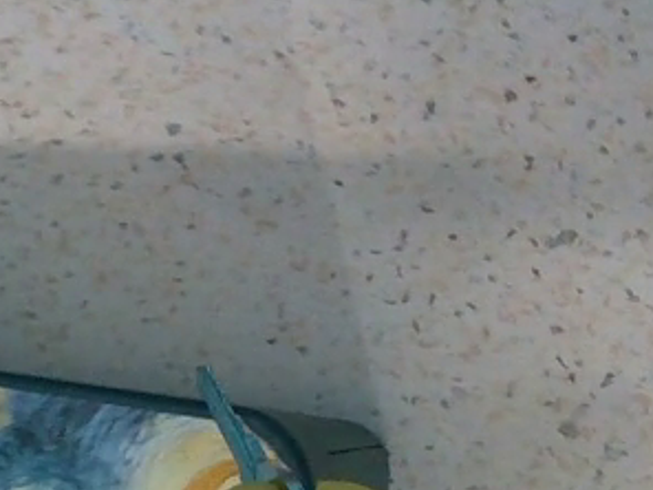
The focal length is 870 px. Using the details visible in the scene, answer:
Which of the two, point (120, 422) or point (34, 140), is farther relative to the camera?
point (34, 140)

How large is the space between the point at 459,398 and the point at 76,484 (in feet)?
0.315

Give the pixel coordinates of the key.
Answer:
(237, 429)

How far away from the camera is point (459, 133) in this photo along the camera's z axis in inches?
8.66

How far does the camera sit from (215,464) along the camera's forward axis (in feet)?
0.468

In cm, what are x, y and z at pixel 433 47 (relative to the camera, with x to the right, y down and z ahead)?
(2.8, -5.2, 22.6)

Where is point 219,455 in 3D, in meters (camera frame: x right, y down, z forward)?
(-0.018, 0.035, 0.143)

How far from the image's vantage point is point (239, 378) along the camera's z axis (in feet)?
0.733

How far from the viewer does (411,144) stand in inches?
8.77

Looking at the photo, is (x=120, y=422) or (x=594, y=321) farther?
(x=594, y=321)

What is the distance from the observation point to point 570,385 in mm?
203

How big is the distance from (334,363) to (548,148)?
0.245 feet

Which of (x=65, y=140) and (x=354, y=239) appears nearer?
(x=354, y=239)

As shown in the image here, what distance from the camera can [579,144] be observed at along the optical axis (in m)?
0.212

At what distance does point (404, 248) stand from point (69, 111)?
0.109 meters

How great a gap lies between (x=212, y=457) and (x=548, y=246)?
104mm

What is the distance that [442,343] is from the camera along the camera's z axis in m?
0.212

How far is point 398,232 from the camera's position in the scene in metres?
0.219
